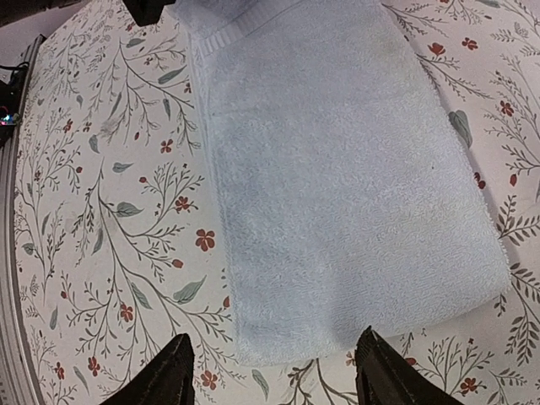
Operator: Is the spot at <295, 340> at less than 33 centimetres from the camera? Return a boolean.
Robot: true
Operator: How far are the spot at <434, 347> and the spot at <376, 30> from each other, in cm? No need to be exact. Say it as you would aloud.
Robot: twenty-four centimetres
Operator: The spot at <434, 347> is how far from the camera, in cm? No need to be exact. Say it as you would aloud.
Robot: fifteen centimetres
Operator: Check if the spot at <307, 264> is closer to camera than the spot at <276, 87>. Return a boolean.
Robot: true
Operator: From the camera, how far is the spot at <33, 123>, in cm? No need to be exact. Say it as you would aloud.
Robot: thirty-two centimetres
Operator: Quick one: depth of the spot at <376, 30>, in cm? No need to be exact. Say it as you would aloud.
Robot: twenty centimetres
Operator: Check: the spot at <333, 225> nearer than 10 centimetres to camera? Return a boolean.
Robot: false
Operator: How far does the spot at <295, 340> sit from the spot at <276, 87>, in cm? No need to be exact. Say it as you would aloud.
Robot: eighteen centimetres
